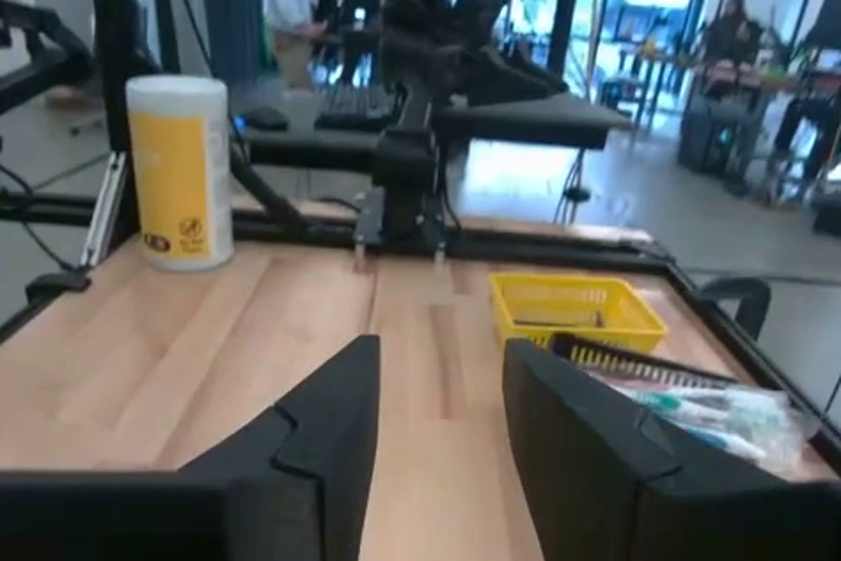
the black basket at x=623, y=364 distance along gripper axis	33.9 centimeters
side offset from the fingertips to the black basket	Right: 18.3 centimeters
